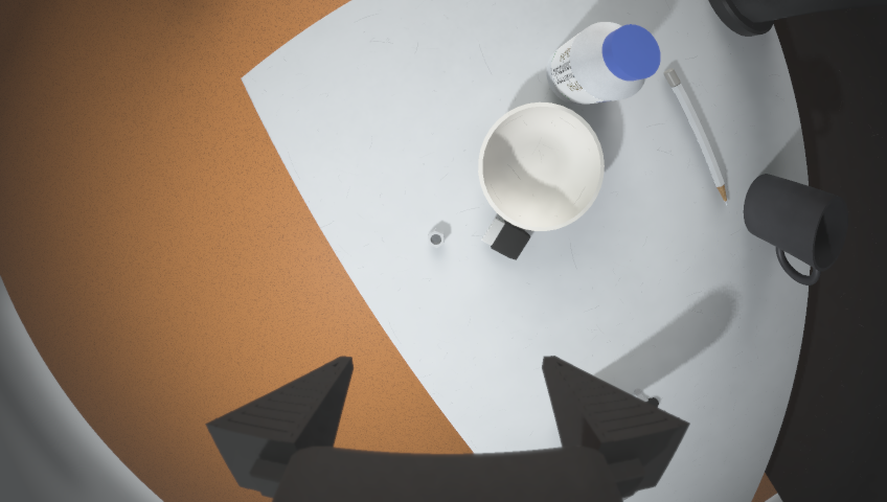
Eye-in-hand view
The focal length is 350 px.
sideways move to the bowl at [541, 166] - Right: 7.3 centimetres
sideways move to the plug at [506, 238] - Right: 4.8 centimetres
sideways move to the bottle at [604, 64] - Right: 8.4 centimetres
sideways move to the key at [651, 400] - Right: 24.6 centimetres
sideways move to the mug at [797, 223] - Right: 29.7 centimetres
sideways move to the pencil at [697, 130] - Right: 21.5 centimetres
